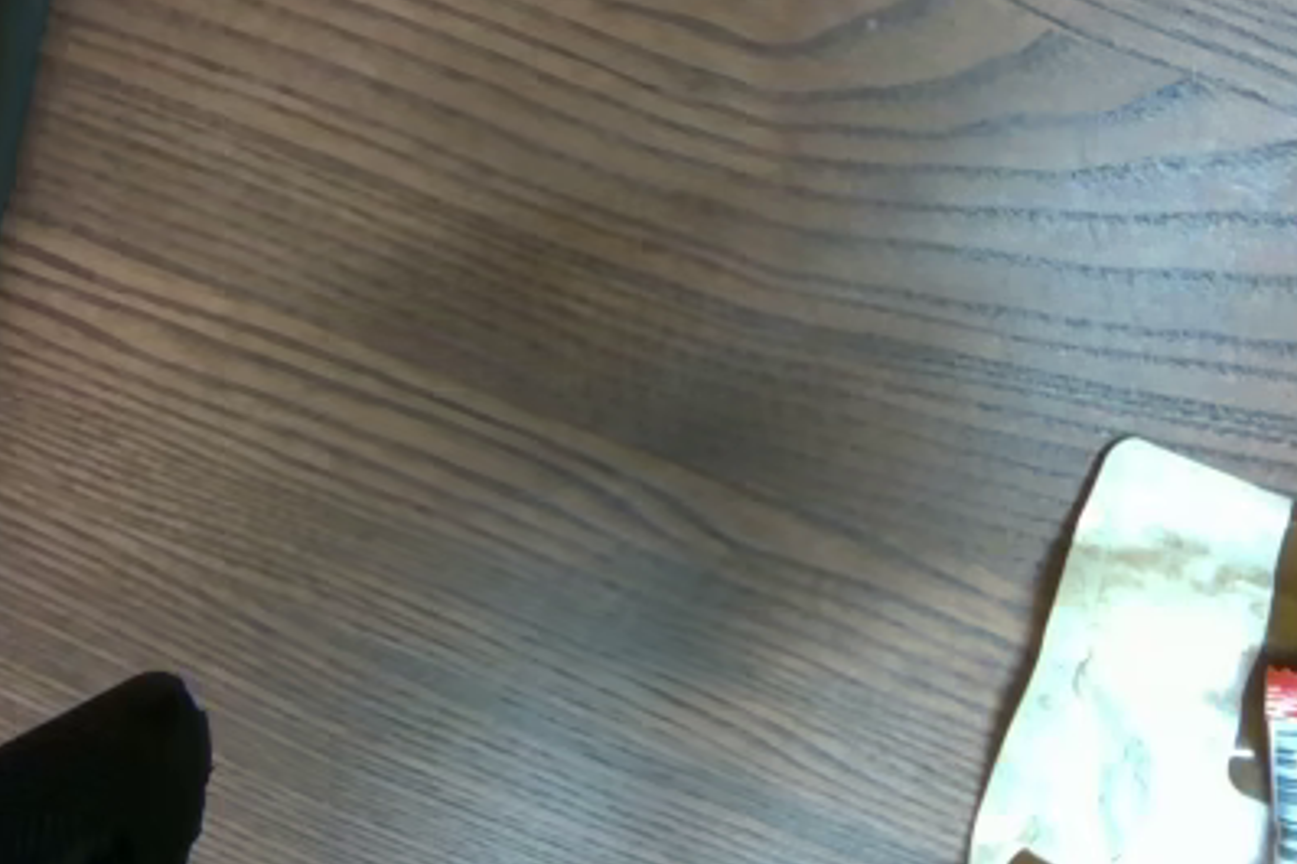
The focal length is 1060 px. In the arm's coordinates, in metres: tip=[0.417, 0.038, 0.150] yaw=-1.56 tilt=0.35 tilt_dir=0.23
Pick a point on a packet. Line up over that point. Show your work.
Packet: pixel (1220, 585)
Where the gripper would land: (801, 431)
Error right in the image ≈ 0.097 m
Error up in the image ≈ -0.032 m
Image right, in the arm's axes = (cos(yaw), sin(yaw)) = (cos(-1.56), sin(-1.56)) = (0.011, -1.000)
Image up, in the arm's axes = (-sin(yaw), cos(yaw)) = (1.000, 0.011)
Move = error right × image right + error up × image up = 0.097 × (0.011, -1.000) + (-0.032) × (1.000, 0.011) = (-0.031, -0.097) m
Goal = tip + move = (0.417, 0.038) + (-0.031, -0.097) = (0.386, -0.059) m
Distance to move = √((-0.031)² + (-0.097)²) = 0.102 m
Lined up to begin with (within 0.02 m)? 0.102 ≥ 0.02, so no
